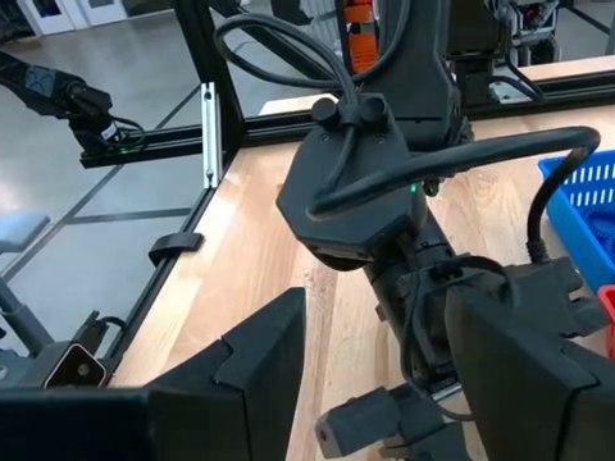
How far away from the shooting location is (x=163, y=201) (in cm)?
232.4

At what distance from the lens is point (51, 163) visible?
10.110 feet

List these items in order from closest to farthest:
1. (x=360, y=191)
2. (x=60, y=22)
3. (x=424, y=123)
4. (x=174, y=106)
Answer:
(x=360, y=191) < (x=424, y=123) < (x=174, y=106) < (x=60, y=22)

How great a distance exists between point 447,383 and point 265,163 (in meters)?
0.45

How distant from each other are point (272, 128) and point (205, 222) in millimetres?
219

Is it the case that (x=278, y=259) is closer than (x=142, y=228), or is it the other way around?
(x=278, y=259)

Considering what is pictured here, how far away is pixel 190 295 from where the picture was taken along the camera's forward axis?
0.42m

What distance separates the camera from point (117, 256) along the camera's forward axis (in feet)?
6.57

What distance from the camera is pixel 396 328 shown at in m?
0.24

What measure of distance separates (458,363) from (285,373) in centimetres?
4.2

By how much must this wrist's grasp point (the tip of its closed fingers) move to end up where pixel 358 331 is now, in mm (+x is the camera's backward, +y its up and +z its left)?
(-232, -64, -24)

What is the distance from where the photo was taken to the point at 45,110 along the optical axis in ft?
2.15

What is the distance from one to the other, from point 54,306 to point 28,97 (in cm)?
143.8

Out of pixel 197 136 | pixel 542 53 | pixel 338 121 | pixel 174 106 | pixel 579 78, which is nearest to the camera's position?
pixel 338 121

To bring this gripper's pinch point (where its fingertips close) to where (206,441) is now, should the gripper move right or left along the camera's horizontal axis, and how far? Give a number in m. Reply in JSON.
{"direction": "left", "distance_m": 0.029}

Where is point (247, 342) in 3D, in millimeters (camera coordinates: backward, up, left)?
(-74, -20, 10)

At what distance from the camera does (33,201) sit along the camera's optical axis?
8.719 ft

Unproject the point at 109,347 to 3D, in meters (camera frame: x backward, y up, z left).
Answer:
(-0.383, -0.106, 0.177)

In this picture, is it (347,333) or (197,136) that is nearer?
(347,333)

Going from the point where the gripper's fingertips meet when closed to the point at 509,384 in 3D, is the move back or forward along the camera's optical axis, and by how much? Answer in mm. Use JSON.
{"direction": "back", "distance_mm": 36}

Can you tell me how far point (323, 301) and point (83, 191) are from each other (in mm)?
2644

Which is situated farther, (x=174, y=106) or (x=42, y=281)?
(x=174, y=106)

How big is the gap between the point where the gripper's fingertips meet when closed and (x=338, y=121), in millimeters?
113

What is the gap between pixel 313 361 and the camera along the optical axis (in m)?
0.33

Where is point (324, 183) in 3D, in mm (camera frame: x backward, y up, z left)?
(-188, 21, -8)

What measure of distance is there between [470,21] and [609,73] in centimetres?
24.7

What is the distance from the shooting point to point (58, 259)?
6.858ft
